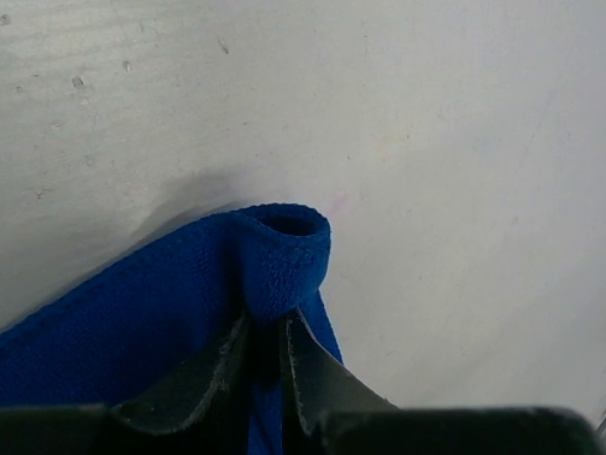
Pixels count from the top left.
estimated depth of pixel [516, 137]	26.0 centimeters
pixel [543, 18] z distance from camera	25.3 centimeters
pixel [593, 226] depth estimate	36.0 centimeters
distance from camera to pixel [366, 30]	17.4 centimeters
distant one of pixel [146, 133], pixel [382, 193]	Pixel [382, 193]
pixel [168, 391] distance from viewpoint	8.0 centimeters
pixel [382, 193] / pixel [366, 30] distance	6.4 centimeters
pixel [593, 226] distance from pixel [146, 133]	35.3 centimeters
